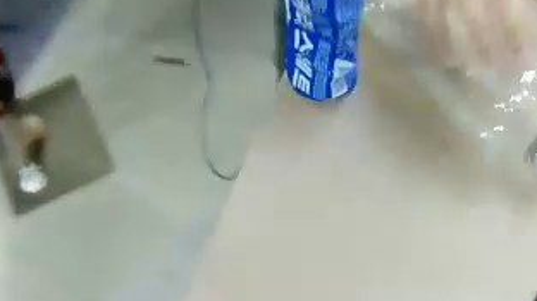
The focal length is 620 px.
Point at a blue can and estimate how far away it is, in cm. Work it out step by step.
Position in the image: (324, 11)
Endpoints: (281, 9), (364, 9)
Apparent size = 364 - 281 = 83 px
Physical size: about 5.6 cm
Distance from the camera = focal length * physical size / apparent size = 620 * 5.6 / 83 = 41.8 cm
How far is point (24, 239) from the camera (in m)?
1.37
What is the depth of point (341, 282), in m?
0.38
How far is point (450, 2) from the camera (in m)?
0.39
